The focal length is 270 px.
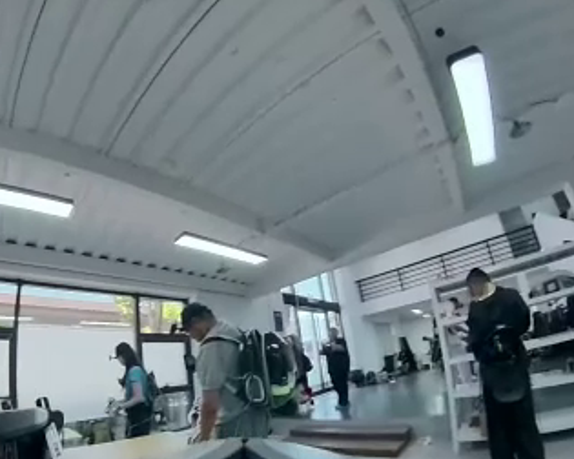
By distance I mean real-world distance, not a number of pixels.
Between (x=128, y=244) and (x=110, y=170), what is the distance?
4.974 ft

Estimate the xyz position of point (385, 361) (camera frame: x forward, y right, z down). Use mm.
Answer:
(6037, 2477, 3051)

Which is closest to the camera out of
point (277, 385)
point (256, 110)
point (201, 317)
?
point (277, 385)

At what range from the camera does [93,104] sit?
4.976 ft

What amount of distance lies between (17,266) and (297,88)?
3.572 meters

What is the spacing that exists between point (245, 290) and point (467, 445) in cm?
411.5

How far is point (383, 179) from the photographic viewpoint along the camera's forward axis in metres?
2.861

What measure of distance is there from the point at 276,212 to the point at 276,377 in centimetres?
203.6

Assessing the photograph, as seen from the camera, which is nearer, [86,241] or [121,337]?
[86,241]

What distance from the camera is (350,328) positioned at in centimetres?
555.8

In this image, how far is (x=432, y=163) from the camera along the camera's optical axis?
8.875 ft

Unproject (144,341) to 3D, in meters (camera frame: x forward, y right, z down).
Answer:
(3.480, -2.106, 1.594)

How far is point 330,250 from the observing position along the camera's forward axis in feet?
13.808

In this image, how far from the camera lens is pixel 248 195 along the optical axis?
2761 mm

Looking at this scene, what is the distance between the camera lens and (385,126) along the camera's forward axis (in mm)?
2233

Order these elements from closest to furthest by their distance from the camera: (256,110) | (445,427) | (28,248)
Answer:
(256,110) → (28,248) → (445,427)

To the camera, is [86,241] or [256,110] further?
[86,241]

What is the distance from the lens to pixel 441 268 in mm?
6692

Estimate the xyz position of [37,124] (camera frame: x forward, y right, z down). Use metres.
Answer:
(1.443, -1.608, -0.825)

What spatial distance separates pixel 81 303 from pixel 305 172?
329.2cm

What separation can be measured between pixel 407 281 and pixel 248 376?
5.638 meters

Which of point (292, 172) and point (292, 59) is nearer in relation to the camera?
point (292, 59)

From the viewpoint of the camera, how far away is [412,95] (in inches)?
77.38
